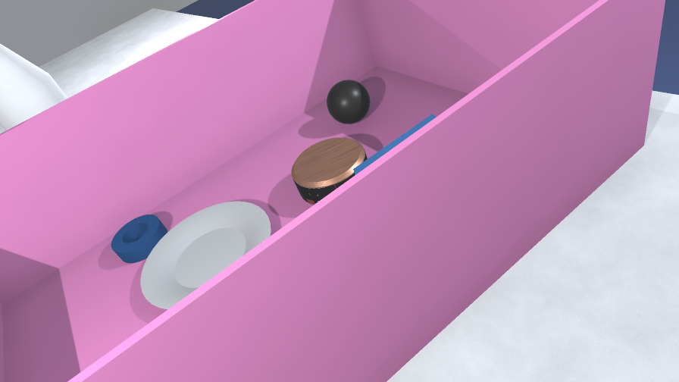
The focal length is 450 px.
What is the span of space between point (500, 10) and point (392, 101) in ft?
0.626

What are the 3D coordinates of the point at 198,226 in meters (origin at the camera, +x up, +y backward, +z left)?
(-0.040, -0.518, 0.160)

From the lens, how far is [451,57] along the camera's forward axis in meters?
0.560

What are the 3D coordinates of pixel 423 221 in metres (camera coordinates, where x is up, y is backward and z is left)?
(-0.019, -0.279, -0.051)

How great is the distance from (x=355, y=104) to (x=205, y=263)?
0.259 metres

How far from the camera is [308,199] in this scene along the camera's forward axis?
1.615ft

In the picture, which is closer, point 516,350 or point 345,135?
point 516,350

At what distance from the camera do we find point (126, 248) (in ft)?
1.678

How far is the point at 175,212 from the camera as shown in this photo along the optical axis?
57.2cm

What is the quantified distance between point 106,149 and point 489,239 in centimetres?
44.1

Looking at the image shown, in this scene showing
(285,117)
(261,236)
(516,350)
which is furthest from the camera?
(285,117)

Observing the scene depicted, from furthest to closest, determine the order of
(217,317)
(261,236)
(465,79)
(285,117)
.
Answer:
1. (285,117)
2. (465,79)
3. (261,236)
4. (217,317)

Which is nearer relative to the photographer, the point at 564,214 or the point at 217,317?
the point at 217,317

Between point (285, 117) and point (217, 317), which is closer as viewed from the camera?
point (217, 317)

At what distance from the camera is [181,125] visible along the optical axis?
57.3 centimetres

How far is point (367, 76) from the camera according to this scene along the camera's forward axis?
2.272 feet

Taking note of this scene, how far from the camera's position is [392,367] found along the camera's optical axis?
1.070 ft

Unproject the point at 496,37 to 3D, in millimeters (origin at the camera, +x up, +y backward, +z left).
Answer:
(163, -484, -167)

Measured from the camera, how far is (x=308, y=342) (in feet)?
0.861

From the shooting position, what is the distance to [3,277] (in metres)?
0.525

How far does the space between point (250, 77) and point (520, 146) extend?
0.396 meters

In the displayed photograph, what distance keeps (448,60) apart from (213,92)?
29.9 centimetres

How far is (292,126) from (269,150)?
5.6 cm
